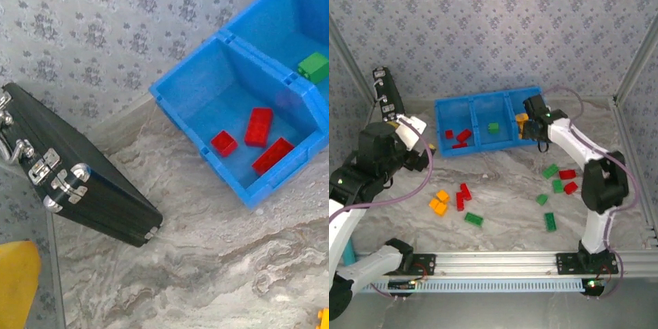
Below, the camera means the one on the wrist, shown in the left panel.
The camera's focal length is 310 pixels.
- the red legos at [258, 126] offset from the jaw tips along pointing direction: 38.8 centimeters
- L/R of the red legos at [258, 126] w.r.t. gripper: right
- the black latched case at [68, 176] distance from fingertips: 27.2 centimeters
